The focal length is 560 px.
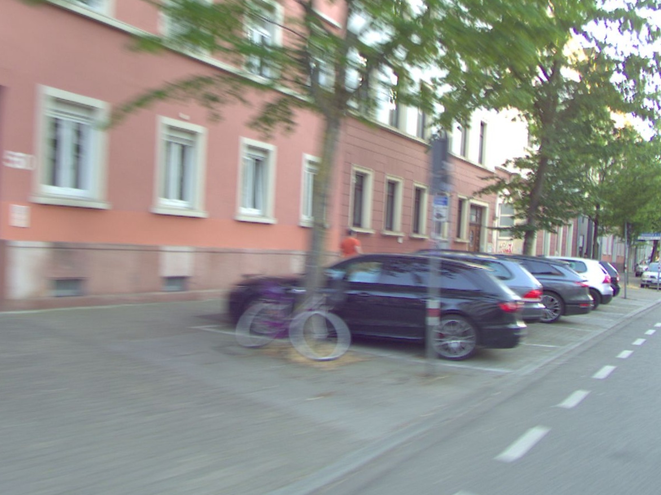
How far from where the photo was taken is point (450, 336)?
8458 mm

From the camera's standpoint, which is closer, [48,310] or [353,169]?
[48,310]

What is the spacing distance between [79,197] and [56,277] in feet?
4.63

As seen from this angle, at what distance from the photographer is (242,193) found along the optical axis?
1404 cm

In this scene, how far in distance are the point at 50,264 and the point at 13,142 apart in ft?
6.70

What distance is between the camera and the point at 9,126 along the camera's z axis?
830cm

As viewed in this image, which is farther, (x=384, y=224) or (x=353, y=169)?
(x=384, y=224)

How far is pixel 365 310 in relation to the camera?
8.56m

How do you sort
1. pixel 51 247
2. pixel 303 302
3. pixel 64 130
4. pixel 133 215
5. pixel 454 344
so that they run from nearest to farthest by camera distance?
pixel 303 302
pixel 454 344
pixel 51 247
pixel 133 215
pixel 64 130

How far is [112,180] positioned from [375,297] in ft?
17.4

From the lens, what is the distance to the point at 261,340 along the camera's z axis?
7.46m

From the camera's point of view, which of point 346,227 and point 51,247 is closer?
point 51,247

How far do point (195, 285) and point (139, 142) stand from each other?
10.6 ft

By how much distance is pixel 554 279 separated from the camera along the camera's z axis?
13.7m

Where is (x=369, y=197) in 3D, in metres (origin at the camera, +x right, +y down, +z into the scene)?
(1.18, -1.52, 18.35)

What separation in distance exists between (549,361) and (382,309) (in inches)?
99.9

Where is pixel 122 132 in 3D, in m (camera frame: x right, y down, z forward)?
(-3.91, -2.12, 10.16)

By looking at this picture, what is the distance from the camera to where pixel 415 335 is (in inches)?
335

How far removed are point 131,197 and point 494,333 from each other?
267 inches

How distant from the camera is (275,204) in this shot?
14.2 meters

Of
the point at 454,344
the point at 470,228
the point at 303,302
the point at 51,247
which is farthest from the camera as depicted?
the point at 470,228

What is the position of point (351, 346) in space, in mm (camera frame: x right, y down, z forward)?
(289, 1381, 8277)

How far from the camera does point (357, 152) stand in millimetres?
17514
